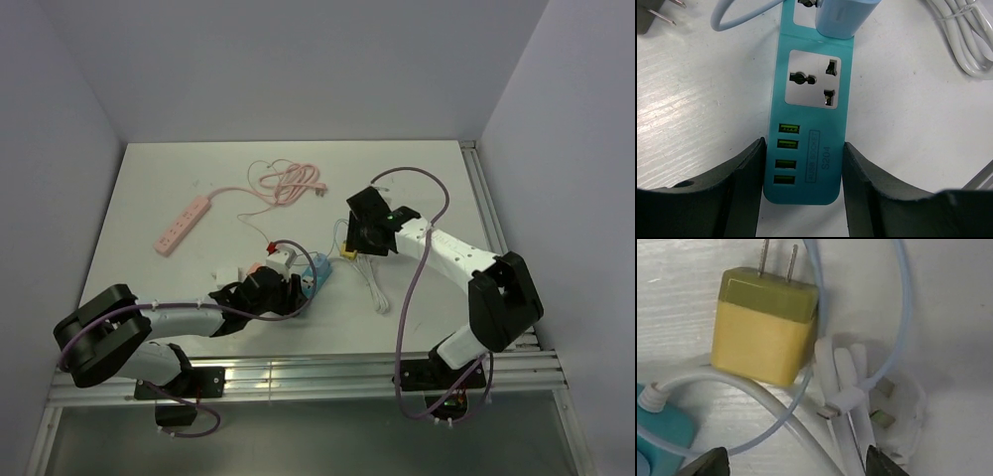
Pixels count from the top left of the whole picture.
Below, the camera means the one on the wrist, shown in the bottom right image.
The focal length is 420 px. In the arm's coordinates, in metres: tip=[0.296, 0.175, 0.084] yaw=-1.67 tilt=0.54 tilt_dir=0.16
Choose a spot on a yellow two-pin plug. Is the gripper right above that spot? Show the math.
Yellow two-pin plug: pixel (764, 327)
Where the gripper would land: (823, 392)
Gap right in the image ≈ -0.023 m
Gap up in the image ≈ 0.037 m
Image right, in the arm's axes = (cos(yaw), sin(yaw)) = (cos(-1.67), sin(-1.67)) = (-0.099, -0.995)
Image up, in the arm's axes = (-sin(yaw), cos(yaw)) = (0.995, -0.099)
Move = gap right * image right + gap up * image up = -0.023 * (-0.099, -0.995) + 0.037 * (0.995, -0.099) = (0.039, 0.019) m
Target = tip + move = (0.296, 0.175) + (0.039, 0.019) = (0.335, 0.194) m
Length of the move = sqrt(0.039^2 + 0.019^2) = 0.043 m
Lined up (within 0.02 m)? 0.043 >= 0.02, so no
